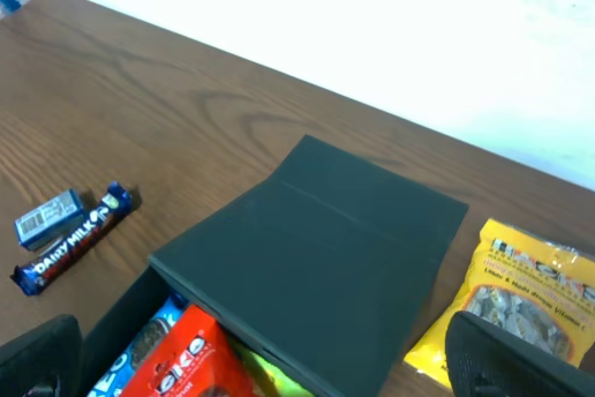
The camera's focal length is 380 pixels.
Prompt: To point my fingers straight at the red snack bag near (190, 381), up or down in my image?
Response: Direction: down.

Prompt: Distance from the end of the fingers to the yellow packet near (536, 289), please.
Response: approx 31.7 cm

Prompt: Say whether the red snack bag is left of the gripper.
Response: yes

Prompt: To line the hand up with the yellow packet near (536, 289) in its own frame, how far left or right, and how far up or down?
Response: Move 23.0 cm right and 12.0 cm down.

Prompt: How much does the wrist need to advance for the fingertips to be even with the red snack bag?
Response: Around 12.3 cm forward.

